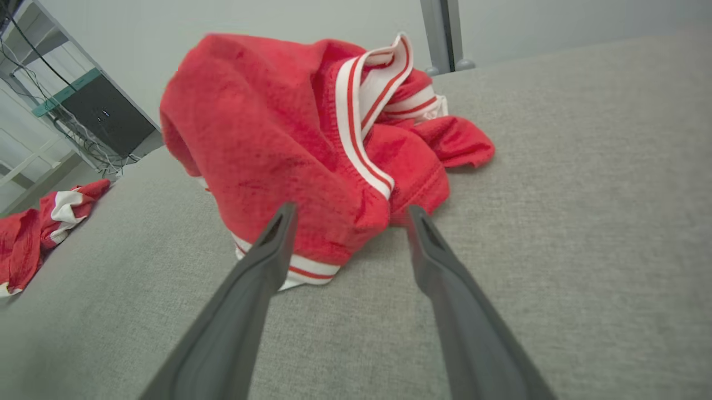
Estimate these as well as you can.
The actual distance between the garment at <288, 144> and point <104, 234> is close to 38.2 centimetres.
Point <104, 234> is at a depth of 35.1 centimetres.
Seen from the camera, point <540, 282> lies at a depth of 13.1 centimetres.
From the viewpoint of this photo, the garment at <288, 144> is 13.0 centimetres away.
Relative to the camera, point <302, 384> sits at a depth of 14.3 centimetres.
